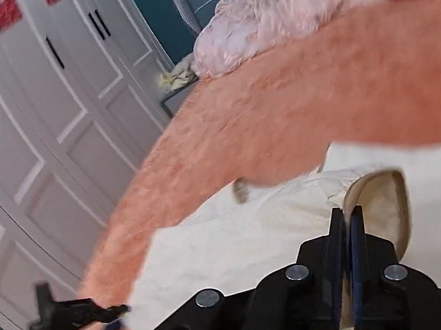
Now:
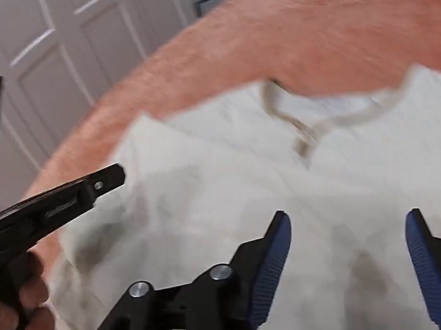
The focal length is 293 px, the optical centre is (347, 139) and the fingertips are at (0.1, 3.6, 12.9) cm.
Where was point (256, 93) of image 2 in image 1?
[232, 194]
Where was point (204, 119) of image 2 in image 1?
[202, 222]
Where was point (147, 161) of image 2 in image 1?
[172, 263]
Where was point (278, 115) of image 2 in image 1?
[251, 207]
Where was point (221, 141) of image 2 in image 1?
[218, 236]
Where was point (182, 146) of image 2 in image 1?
[193, 246]
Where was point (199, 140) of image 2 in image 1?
[204, 239]
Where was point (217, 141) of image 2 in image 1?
[216, 237]
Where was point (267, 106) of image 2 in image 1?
[242, 202]
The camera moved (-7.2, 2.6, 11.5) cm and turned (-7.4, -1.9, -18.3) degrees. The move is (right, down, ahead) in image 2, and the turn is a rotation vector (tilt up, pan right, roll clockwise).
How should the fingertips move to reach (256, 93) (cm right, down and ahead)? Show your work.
Same point in image 1: (232, 194)
Lens distortion: too large to triangulate
Depth ≈ 32.3 cm
Right of the camera ≈ -10.4 cm
Down from the camera ≈ -5.3 cm
Offset = (right, down, depth) − fingertips = (-10.4, -5.3, 32.3) − (0.1, 3.6, 12.9) = (-10.5, -8.9, 19.4) cm
Between the fingers? no
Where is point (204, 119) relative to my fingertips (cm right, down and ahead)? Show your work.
Same point in image 1: (202, 222)
Lens distortion: too large to triangulate
Depth ≈ 30.9 cm
Right of the camera ≈ -16.5 cm
Down from the camera ≈ -2.3 cm
Offset = (right, down, depth) − fingertips = (-16.5, -2.3, 30.9) − (0.1, 3.6, 12.9) = (-16.6, -5.9, 18.0) cm
Between the fingers? no
